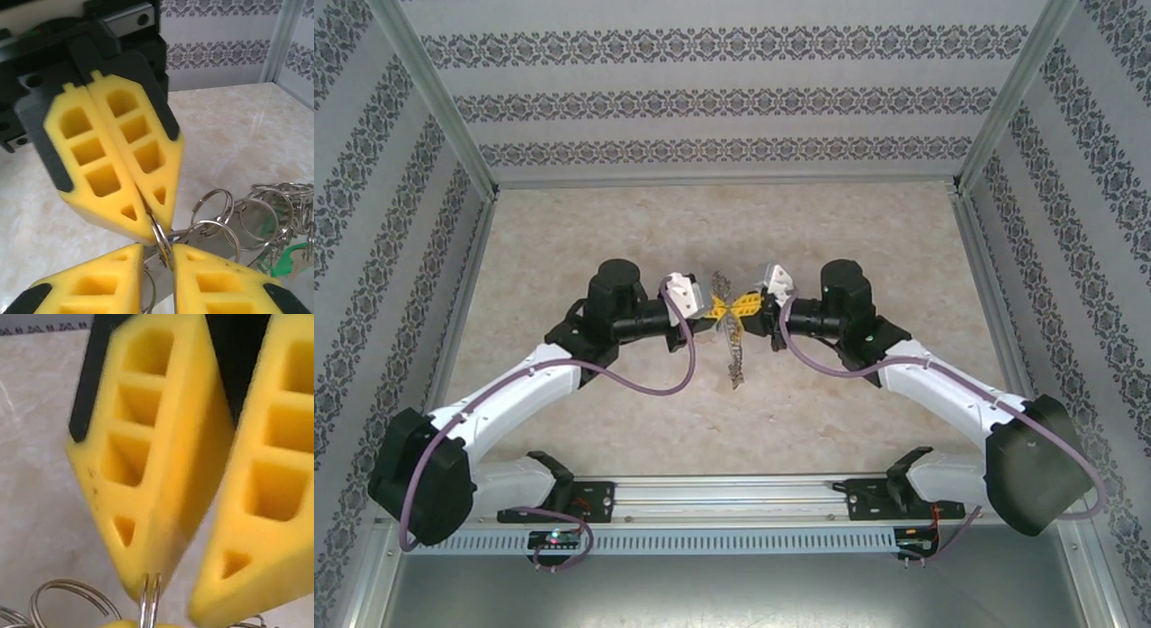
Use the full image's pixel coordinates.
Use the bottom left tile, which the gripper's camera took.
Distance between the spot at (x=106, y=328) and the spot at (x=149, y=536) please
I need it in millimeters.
about 48 millimeters
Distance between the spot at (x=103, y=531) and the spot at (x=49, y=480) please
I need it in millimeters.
about 383 millimeters
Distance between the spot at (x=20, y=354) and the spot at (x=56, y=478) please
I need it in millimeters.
about 280 millimeters
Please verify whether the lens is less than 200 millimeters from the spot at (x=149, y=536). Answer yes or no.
yes
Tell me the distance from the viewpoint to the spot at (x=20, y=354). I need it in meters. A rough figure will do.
about 0.67 meters
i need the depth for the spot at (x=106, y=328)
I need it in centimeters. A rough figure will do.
about 11 centimeters
